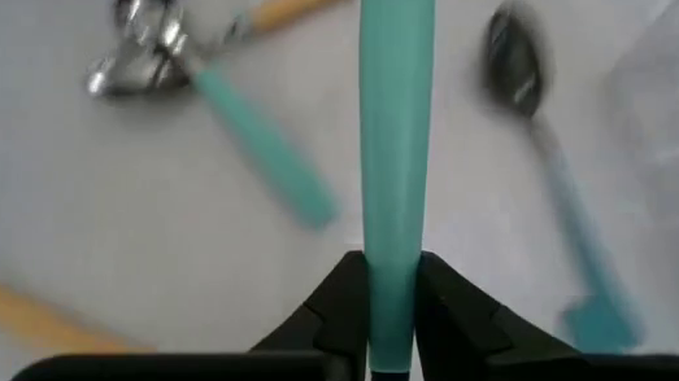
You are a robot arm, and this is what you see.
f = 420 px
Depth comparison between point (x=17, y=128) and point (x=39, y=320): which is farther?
Point (x=17, y=128)
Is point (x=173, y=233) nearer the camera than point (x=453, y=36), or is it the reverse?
Point (x=173, y=233)
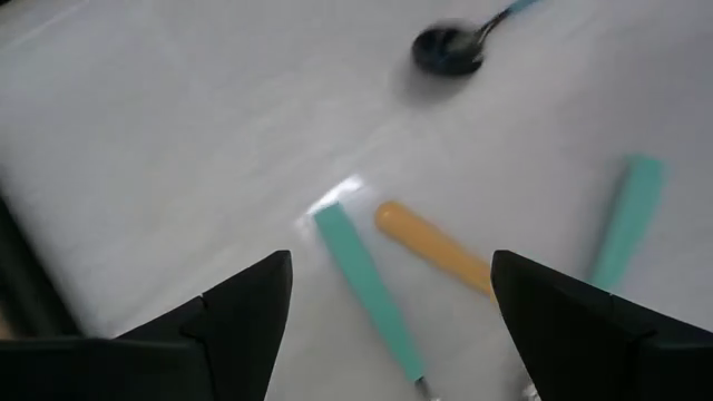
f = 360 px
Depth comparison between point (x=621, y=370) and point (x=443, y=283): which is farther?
Point (x=443, y=283)
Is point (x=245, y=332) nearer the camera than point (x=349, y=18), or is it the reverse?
Point (x=245, y=332)
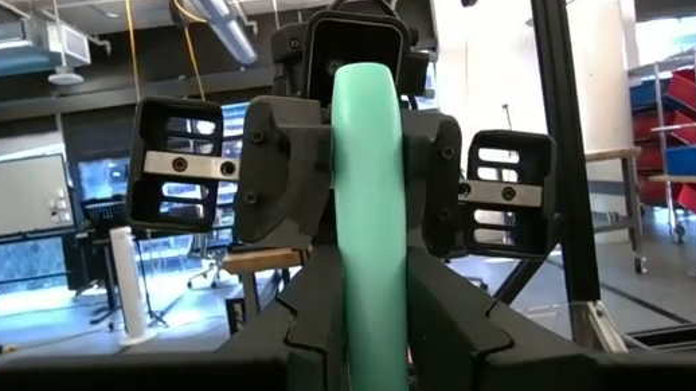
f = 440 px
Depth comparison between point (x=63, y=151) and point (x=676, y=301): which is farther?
Point (x=63, y=151)
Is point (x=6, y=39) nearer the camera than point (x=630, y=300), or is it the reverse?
Point (x=630, y=300)
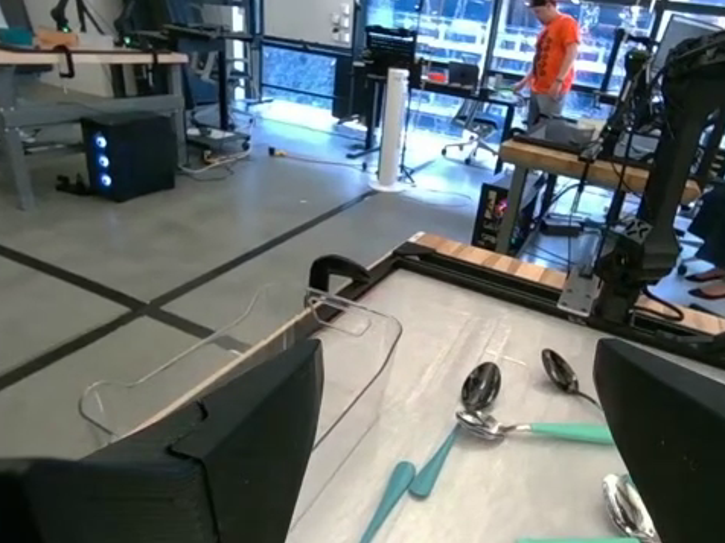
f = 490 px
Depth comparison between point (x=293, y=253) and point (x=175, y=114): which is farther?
Point (x=175, y=114)
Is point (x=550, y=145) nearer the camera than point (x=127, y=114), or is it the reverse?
Point (x=550, y=145)
